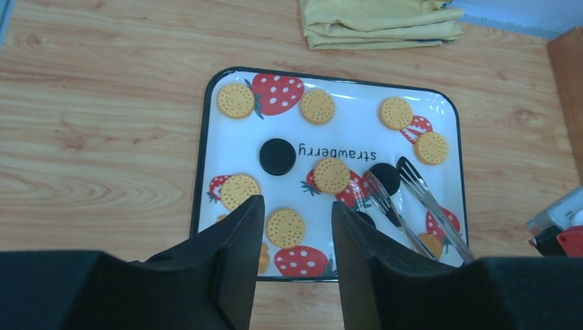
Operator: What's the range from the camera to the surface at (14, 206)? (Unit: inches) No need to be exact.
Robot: ~13 in
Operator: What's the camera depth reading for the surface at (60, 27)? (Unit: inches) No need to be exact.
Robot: ~15 in
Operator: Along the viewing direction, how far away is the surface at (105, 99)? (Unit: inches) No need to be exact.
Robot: ~14 in
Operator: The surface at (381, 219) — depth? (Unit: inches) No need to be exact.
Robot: ~15 in
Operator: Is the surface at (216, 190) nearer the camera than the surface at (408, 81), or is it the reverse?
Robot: the surface at (216, 190)
